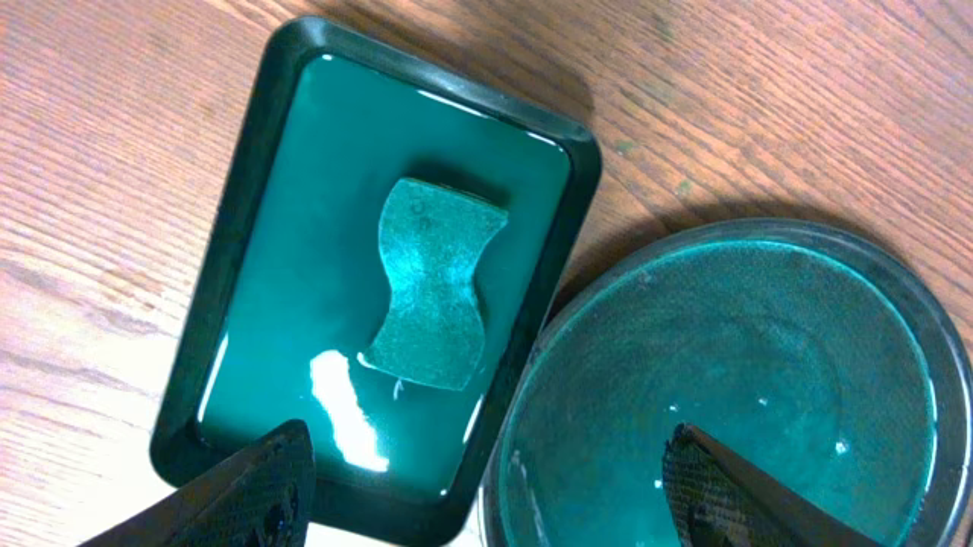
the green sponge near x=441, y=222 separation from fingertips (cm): 19.8
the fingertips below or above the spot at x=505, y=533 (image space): above
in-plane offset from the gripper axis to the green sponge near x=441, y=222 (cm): left by 2.7, then down by 2.5
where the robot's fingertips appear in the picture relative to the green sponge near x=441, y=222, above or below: below
